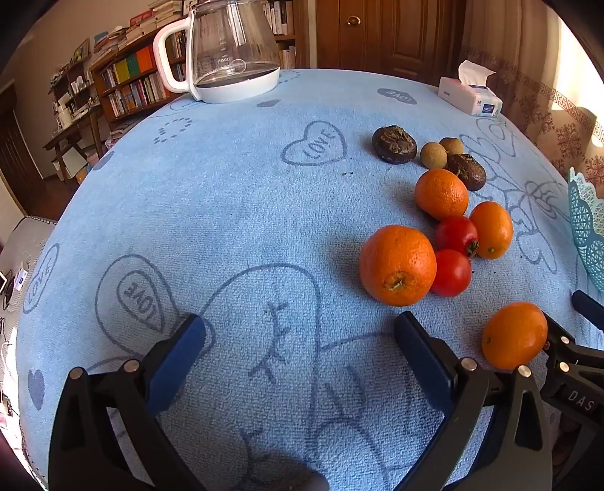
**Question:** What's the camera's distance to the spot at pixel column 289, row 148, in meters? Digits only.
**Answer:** 0.195

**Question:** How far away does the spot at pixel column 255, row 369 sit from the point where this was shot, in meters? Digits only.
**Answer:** 0.094

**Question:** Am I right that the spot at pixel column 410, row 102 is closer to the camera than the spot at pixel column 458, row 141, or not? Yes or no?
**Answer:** no

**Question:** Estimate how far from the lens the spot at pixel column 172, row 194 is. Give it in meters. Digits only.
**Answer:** 0.165

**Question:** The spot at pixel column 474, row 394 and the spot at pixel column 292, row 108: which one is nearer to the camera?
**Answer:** spot at pixel column 474, row 394

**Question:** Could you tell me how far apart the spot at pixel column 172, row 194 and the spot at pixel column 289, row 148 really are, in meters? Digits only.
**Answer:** 0.109

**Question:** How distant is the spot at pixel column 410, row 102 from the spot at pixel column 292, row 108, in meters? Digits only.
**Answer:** 0.193

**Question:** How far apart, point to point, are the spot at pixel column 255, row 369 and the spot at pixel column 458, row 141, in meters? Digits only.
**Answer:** 0.253

